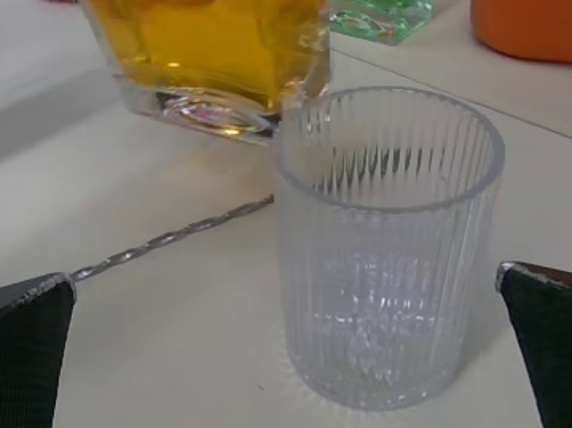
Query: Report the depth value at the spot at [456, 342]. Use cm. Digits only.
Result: 21.3
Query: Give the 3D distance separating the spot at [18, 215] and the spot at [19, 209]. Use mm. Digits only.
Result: 6
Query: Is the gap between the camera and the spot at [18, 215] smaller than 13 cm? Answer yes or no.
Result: no
